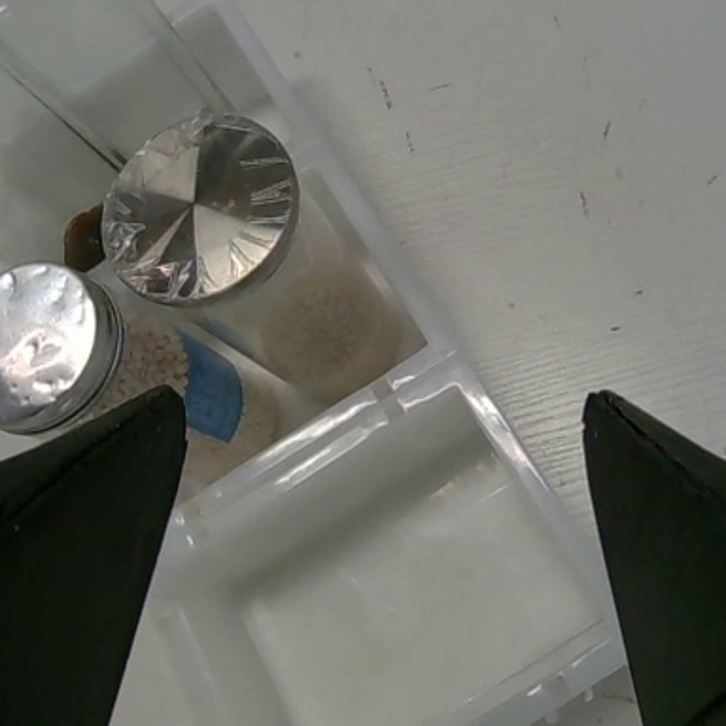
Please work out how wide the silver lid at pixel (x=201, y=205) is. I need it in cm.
I'd put it at 6.9 cm.

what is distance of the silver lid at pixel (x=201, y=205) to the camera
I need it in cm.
That's 24.0 cm.

